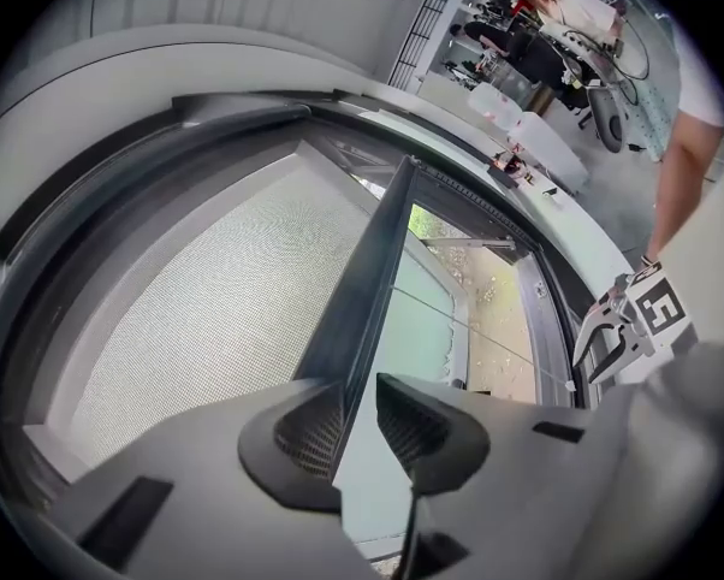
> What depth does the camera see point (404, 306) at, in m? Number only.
0.466
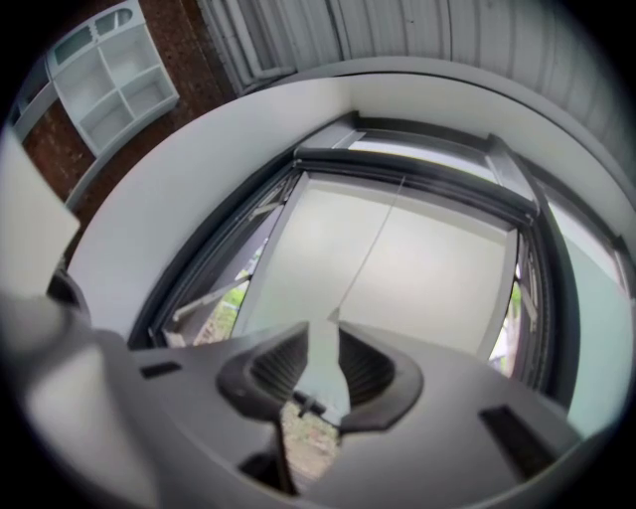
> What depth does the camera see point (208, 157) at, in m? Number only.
0.324
